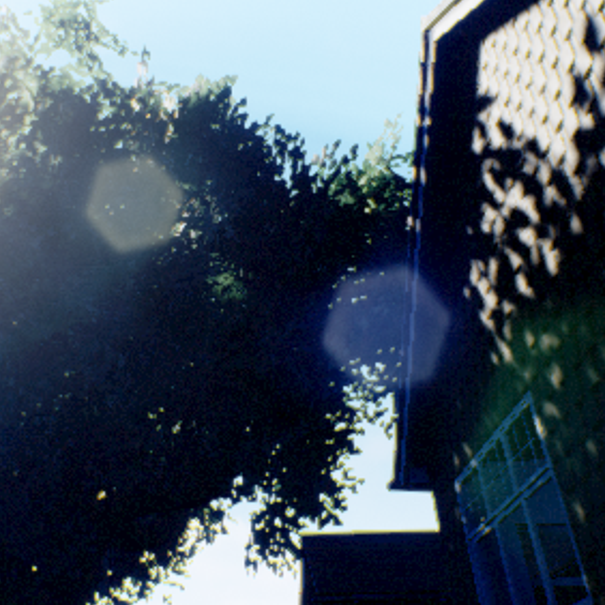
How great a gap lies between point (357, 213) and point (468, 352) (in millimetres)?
18815

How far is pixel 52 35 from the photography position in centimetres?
2813

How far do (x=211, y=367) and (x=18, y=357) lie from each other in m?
7.24

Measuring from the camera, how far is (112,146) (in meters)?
22.8

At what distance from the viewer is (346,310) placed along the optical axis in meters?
26.4

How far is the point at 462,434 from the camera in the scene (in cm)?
966

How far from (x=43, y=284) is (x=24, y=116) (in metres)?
6.69

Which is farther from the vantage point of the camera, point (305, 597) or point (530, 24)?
point (305, 597)

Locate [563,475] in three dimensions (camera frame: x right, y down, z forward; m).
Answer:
(2.46, 1.62, 6.97)

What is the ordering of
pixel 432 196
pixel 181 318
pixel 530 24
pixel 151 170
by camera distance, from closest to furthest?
pixel 530 24, pixel 432 196, pixel 181 318, pixel 151 170

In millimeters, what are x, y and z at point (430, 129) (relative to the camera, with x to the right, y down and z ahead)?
(1718, -2405, 9456)

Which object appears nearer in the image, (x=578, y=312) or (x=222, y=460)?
(x=578, y=312)

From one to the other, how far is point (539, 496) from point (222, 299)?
20.3 metres

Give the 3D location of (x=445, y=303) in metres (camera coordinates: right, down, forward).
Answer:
(2.03, -0.03, 10.19)

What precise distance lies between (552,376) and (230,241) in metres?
21.4

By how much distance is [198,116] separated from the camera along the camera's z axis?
26909 mm

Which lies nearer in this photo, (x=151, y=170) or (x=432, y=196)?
(x=432, y=196)

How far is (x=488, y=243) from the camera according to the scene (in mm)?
8571

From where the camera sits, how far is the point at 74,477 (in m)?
23.0

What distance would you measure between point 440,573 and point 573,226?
642 inches

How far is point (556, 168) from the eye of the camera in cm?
685

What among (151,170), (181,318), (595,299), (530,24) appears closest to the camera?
(595,299)

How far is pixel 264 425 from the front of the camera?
1271 inches
